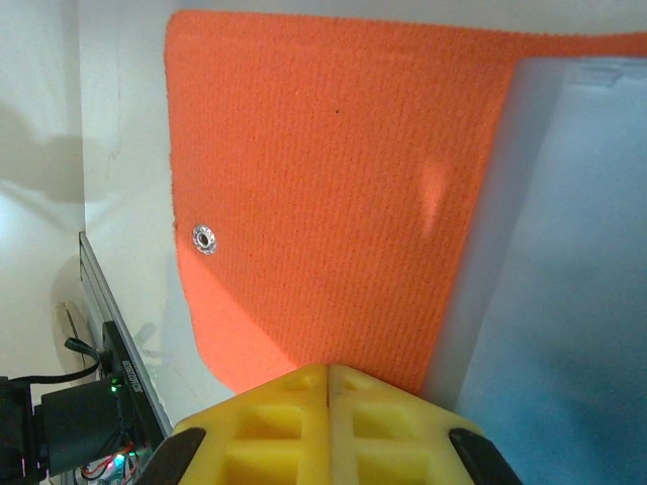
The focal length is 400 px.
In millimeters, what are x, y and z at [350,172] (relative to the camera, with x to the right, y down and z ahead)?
(7, -16, 93)

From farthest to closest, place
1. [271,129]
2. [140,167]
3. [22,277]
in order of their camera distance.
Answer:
[22,277], [140,167], [271,129]

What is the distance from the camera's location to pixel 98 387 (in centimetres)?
32.7

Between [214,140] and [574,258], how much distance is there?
10.9 cm

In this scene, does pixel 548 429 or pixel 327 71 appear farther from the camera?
pixel 327 71

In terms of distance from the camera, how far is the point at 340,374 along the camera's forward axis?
0.084 m

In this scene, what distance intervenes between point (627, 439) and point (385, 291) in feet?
0.159

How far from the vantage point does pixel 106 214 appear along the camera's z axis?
1.296 ft

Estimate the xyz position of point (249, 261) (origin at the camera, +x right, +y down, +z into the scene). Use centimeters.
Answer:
(-2.3, 0.6, 12.8)

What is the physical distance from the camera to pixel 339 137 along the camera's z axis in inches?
3.70

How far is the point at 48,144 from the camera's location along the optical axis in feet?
1.623

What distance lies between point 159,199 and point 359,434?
0.690 ft

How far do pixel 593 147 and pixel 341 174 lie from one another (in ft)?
0.167

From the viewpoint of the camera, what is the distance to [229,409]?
7.0 centimetres

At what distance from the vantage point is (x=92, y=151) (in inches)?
16.95

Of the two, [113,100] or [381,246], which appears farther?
[113,100]

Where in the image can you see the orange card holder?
[324,182]

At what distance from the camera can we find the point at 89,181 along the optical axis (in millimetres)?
459
